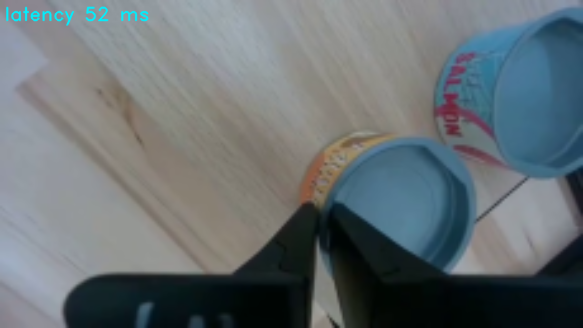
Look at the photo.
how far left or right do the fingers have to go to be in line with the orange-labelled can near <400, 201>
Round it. right by 0.03 meters
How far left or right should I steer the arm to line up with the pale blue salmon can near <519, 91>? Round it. right by 0.09 meters
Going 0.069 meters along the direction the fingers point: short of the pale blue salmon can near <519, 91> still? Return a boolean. false
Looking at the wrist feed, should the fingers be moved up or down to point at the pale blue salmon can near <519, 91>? up
